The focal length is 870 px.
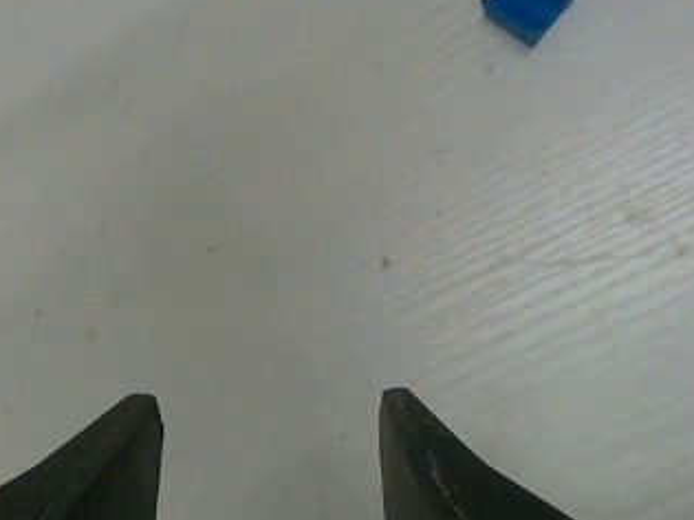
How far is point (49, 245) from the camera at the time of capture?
247 millimetres

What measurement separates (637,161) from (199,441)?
129 mm

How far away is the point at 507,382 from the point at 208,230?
0.290 ft

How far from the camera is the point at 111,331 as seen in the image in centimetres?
23.7

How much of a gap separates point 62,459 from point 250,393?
4.62 inches

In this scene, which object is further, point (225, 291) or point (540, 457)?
point (225, 291)

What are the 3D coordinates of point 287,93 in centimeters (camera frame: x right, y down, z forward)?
(-1.6, -4.4, 23.6)

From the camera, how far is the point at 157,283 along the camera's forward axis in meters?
0.236

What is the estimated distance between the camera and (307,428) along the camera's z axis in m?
0.218

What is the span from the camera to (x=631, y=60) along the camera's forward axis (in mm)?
214

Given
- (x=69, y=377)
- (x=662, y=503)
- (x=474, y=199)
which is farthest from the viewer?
(x=69, y=377)

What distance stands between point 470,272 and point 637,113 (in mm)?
54

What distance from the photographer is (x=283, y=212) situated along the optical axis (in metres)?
0.230

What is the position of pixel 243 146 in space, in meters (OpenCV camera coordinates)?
(-0.028, -0.031, 0.236)

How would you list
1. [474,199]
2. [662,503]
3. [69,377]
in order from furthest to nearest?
1. [69,377]
2. [474,199]
3. [662,503]

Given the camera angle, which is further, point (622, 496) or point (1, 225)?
point (1, 225)

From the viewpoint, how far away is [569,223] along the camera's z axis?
21.1 centimetres

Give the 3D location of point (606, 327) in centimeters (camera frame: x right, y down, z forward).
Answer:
(6.0, 1.6, 20.4)

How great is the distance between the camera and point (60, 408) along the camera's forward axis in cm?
23.7

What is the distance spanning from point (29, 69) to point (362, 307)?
0.128 metres

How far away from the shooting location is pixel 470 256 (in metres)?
0.215

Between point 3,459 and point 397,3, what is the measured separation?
166 mm

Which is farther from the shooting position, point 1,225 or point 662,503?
point 1,225
